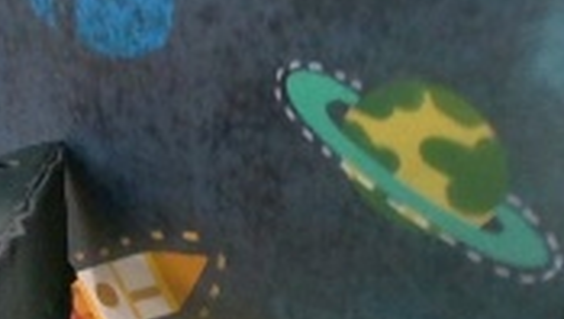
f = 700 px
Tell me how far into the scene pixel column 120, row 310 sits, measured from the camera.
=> Roughly 9.2cm.
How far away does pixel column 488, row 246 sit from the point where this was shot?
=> Roughly 6.5cm.
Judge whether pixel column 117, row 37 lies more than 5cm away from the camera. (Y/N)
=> Y.
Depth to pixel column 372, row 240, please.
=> Roughly 7.0cm.
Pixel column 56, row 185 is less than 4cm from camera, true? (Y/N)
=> N.
